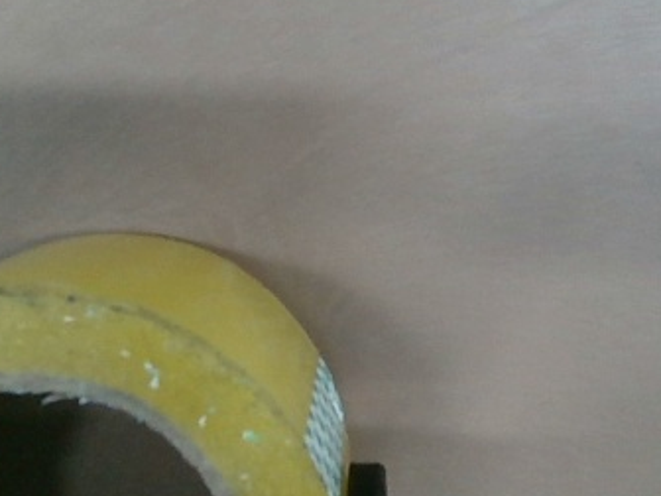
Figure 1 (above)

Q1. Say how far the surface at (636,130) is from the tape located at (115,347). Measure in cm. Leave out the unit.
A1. 11.0

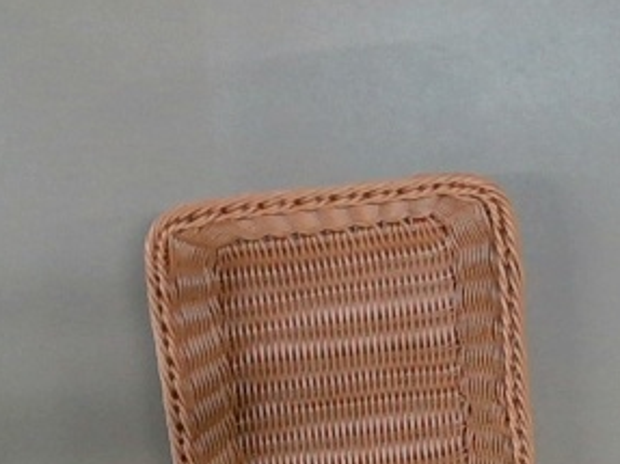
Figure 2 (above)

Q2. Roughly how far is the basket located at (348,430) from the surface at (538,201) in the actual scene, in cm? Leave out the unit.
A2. 21.8

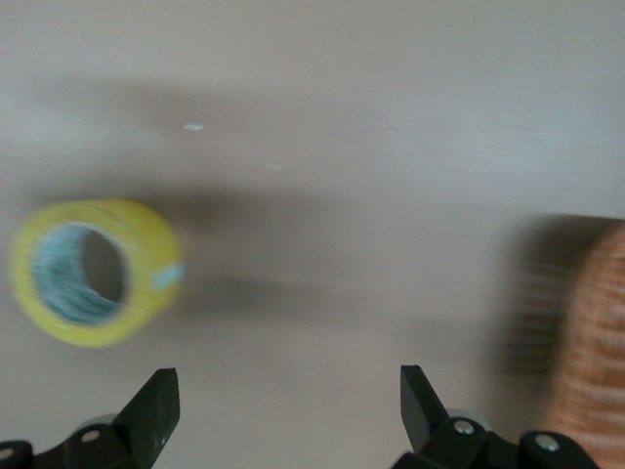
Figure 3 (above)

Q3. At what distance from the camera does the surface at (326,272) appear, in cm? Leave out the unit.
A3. 29.0

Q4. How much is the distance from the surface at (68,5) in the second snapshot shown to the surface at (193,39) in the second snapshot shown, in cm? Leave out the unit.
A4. 9.0

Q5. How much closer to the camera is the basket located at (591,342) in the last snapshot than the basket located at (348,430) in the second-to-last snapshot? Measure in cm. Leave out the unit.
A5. 39.5

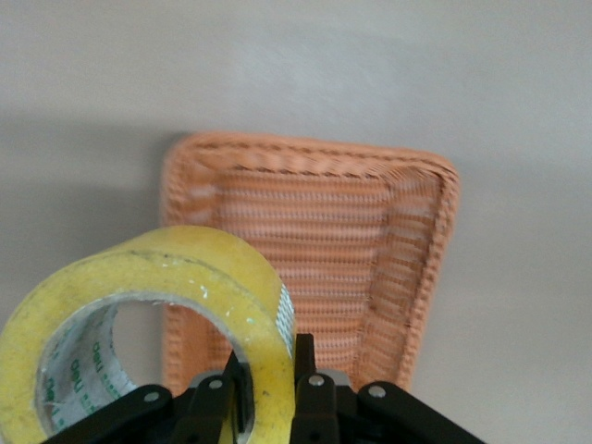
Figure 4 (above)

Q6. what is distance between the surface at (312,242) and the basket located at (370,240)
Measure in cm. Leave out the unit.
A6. 6.2

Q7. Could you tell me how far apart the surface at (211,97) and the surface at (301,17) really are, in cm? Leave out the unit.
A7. 10.1

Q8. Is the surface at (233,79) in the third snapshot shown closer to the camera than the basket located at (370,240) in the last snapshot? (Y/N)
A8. Y

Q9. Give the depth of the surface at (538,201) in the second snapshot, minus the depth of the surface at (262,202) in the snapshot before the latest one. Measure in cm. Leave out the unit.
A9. 30.7

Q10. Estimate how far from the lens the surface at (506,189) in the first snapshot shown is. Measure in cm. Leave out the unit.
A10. 15.7

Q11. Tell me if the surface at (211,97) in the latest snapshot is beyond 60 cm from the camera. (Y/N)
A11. N

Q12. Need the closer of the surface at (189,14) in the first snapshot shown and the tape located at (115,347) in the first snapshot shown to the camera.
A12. tape located at (115,347) in the first snapshot shown

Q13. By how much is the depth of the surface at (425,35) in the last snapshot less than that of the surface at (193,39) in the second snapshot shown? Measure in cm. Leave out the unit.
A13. 27.8

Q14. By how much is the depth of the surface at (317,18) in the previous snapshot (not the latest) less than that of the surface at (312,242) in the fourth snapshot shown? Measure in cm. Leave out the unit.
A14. 9.6

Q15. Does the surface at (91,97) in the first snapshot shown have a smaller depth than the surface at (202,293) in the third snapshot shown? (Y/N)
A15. Y

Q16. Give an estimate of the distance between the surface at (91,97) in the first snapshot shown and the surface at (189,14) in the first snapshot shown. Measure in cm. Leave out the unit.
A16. 2.7

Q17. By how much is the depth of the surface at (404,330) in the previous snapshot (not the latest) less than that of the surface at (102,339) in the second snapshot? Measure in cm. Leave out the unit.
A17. 33.1

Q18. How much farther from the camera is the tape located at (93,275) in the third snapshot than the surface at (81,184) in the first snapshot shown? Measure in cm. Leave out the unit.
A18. 13.9

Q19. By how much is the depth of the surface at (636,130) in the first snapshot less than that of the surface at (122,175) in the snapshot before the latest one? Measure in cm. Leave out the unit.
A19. 14.1

